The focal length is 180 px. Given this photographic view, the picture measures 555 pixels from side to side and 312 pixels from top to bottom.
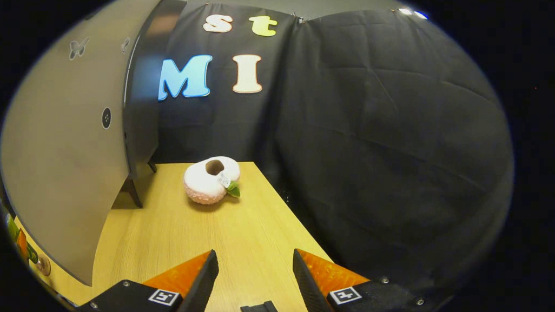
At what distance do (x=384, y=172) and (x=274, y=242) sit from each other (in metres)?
0.50

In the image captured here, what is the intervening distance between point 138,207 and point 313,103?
0.89 m

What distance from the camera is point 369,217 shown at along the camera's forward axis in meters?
0.60

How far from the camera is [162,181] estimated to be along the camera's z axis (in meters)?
0.50

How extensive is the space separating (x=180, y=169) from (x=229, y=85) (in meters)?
0.60

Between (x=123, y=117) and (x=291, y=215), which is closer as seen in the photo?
(x=123, y=117)

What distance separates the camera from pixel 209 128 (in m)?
0.88

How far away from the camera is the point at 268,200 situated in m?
0.52

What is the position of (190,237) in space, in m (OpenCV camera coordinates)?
(-0.195, 0.209, 0.318)

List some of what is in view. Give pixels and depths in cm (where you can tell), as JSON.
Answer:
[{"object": "open door", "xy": [64, 160]}, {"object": "plush doughnut-shaped toy", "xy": [211, 179], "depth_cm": 41.5}]

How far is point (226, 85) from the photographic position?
0.87m

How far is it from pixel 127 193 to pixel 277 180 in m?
0.82

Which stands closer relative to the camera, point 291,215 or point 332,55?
point 291,215

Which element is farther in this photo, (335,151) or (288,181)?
(288,181)

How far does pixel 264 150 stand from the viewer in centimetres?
106.8

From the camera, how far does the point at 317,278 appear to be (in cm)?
8.5

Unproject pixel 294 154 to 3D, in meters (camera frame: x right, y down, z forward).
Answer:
(0.093, -0.008, 0.933)

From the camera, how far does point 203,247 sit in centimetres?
29.9
